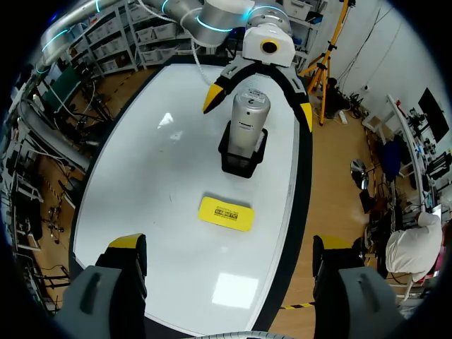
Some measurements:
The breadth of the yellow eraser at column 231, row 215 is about 47 millimetres.
